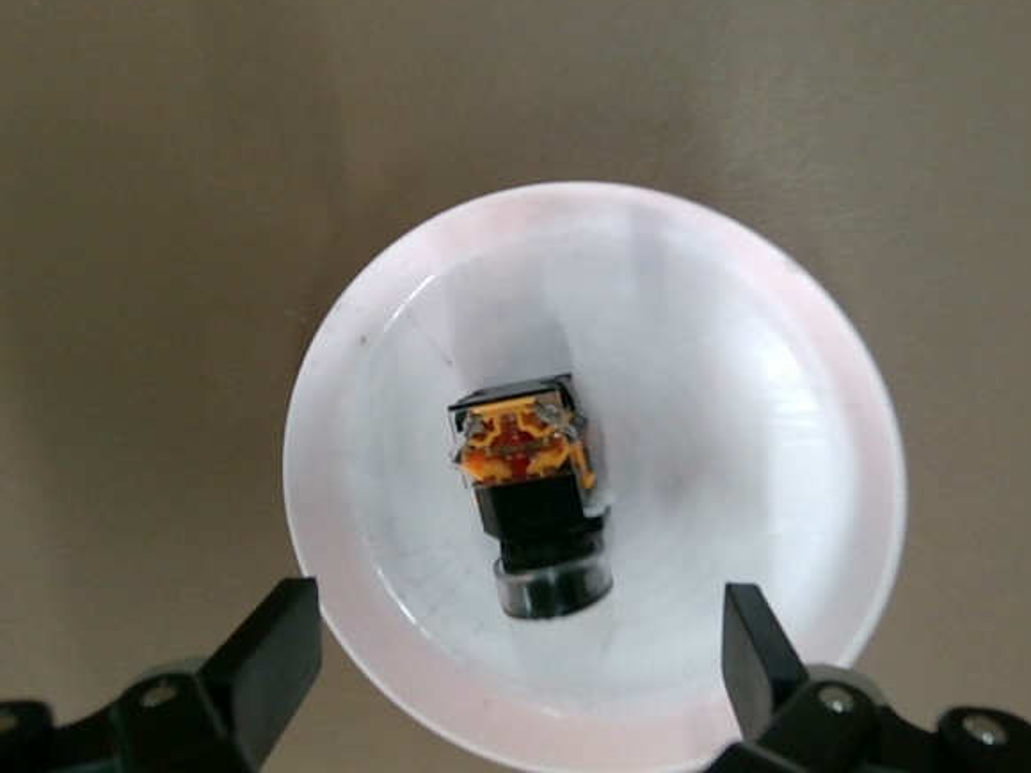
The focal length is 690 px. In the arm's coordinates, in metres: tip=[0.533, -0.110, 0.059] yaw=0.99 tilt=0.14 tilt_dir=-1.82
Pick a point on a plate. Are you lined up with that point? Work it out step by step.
Plate: at (743, 445)
Going straight down, the gripper lands at: (550, 540)
Gap right in the picture ≈ 0.056 m
Gap up in the picture ≈ 0.022 m
Picture right, in the arm's axes = (cos(yaw), sin(yaw)) = (cos(0.99), sin(0.99)) = (0.549, 0.836)
Picture up, in the arm's axes = (-sin(yaw), cos(yaw)) = (-0.836, 0.549)
Move = gap right × picture right + gap up × picture up = 0.056 × (0.549, 0.836) + 0.022 × (-0.836, 0.549) = (0.012, 0.059) m
New position = tip + move = (0.533, -0.110) + (0.012, 0.059) = (0.545, -0.051) m
Distance to move = √(0.012² + 0.059²) = 0.060 m
Lined up (within 0.02 m)? 0.060 ≥ 0.02, so no
